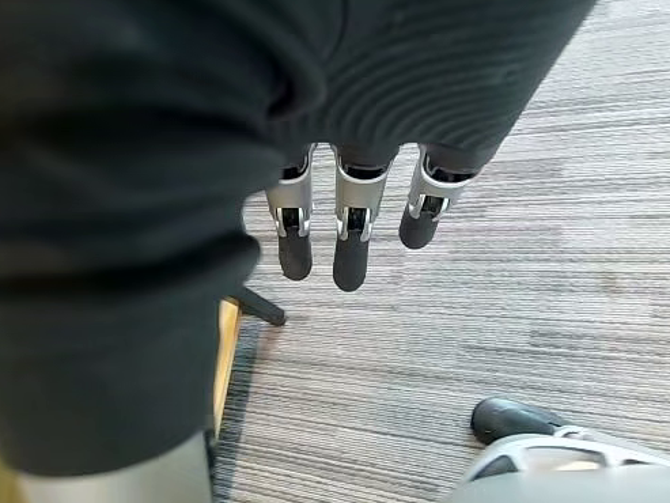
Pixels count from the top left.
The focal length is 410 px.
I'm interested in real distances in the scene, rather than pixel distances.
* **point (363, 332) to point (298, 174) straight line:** 52 centimeters
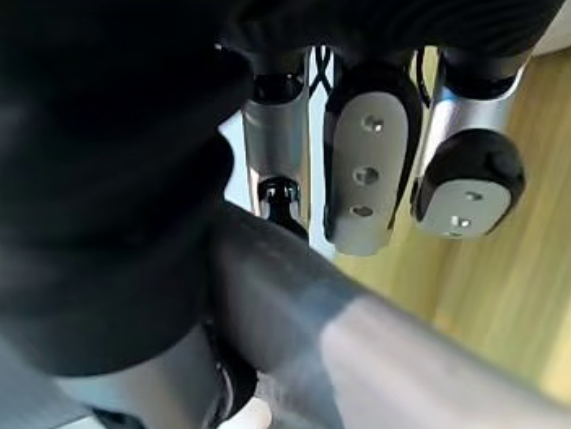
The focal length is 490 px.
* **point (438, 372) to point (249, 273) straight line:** 3 centimeters
